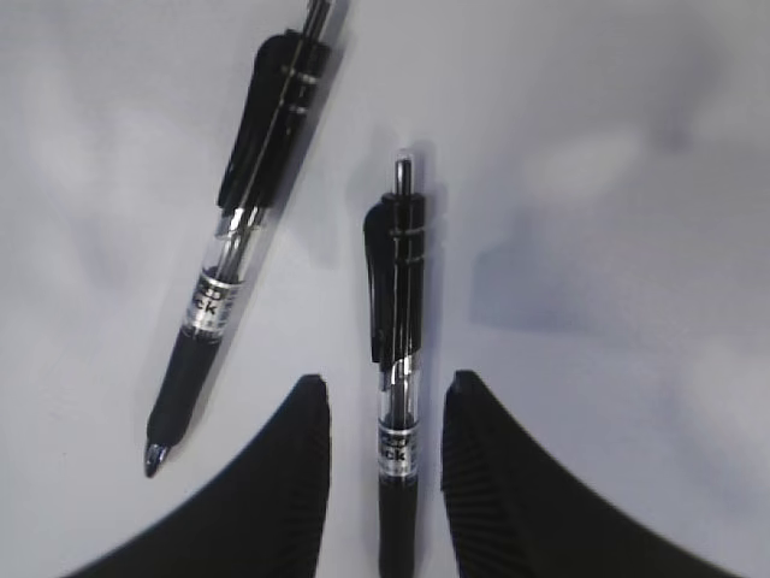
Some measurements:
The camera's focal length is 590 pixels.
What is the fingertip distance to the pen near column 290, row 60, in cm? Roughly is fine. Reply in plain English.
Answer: Roughly 8 cm.
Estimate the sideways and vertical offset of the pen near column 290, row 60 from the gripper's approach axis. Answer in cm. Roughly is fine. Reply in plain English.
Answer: Go 2 cm to the left and 6 cm up.
